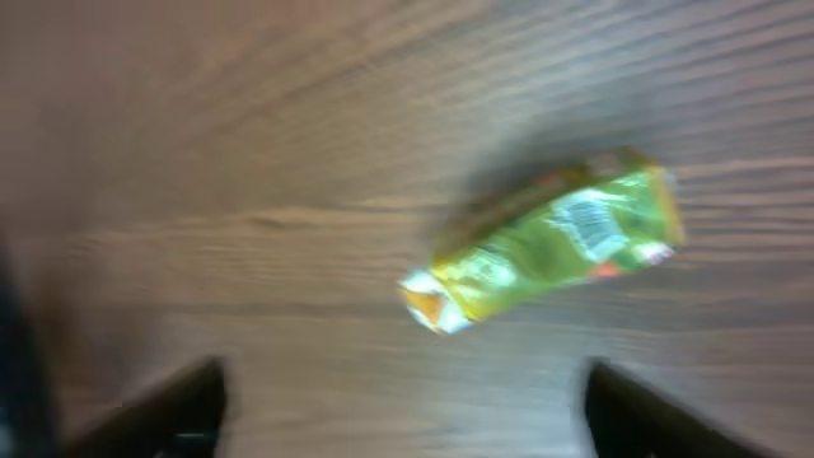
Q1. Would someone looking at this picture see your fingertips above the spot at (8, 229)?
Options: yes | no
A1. no

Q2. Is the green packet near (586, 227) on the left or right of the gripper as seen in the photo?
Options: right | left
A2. right

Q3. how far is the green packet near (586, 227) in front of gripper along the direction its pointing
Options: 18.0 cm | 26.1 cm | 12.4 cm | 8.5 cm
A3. 8.5 cm

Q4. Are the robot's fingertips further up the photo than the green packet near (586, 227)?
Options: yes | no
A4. no

